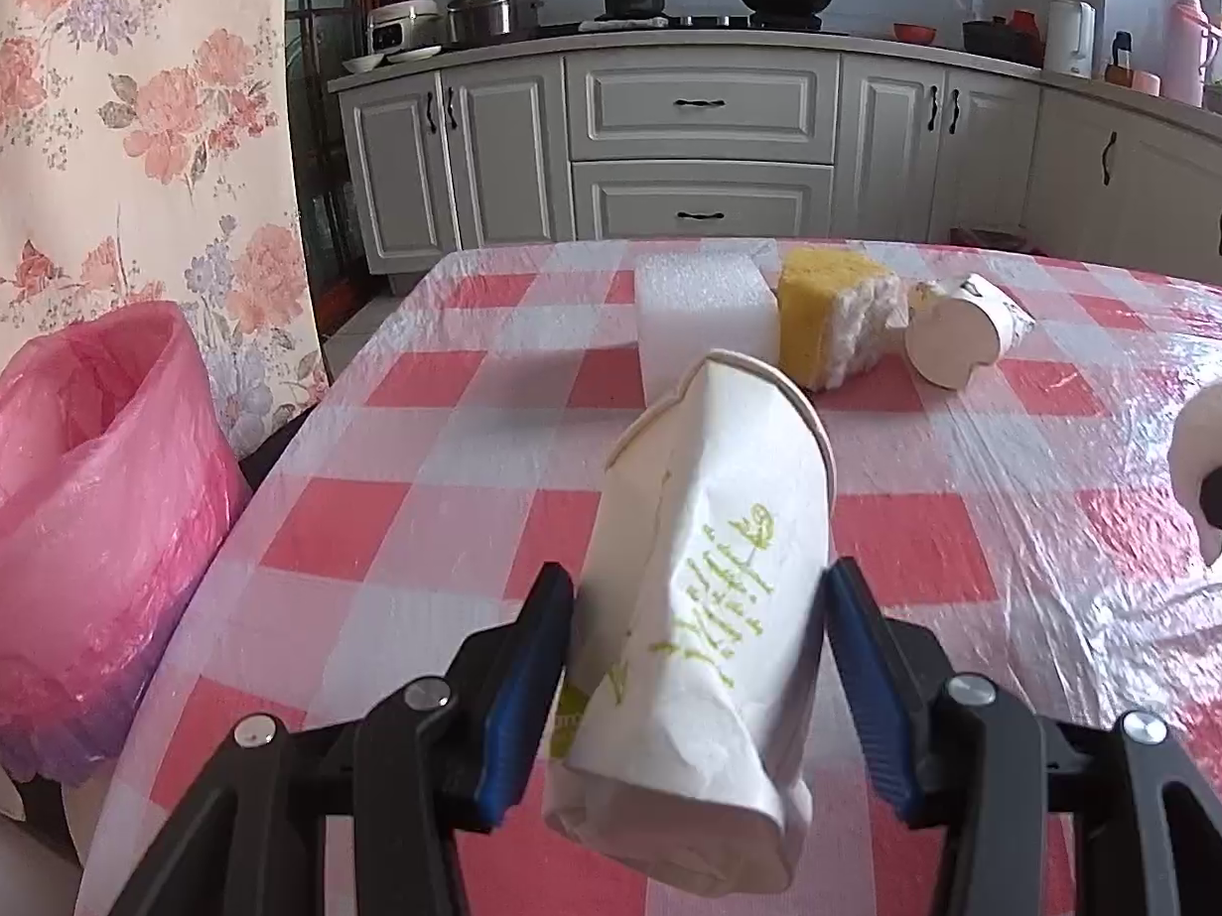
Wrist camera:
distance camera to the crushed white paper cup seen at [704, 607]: 3 in
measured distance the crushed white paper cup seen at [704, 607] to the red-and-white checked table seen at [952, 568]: 6 in
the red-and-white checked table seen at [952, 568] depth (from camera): 8 in
